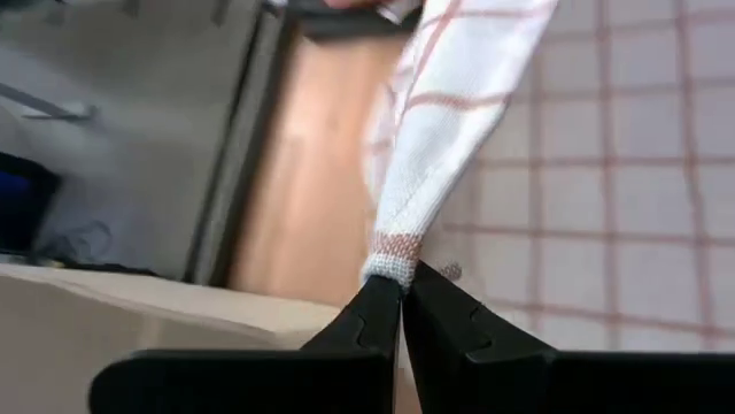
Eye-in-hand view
real distance pixel (656, 346) to pixel (594, 50) ... 26 cm
pixel (656, 346)-pixel (63, 178) closer to camera ... pixel (656, 346)
pixel (176, 242) range from camera ... 145 cm
excess range of pixel (206, 115) relative to pixel (660, 161) ... 127 cm
distance from camera to pixel (594, 50) ... 34 cm
pixel (331, 121) z-depth ... 43 cm
line length pixel (206, 115) to pixel (660, 161) ... 161 cm
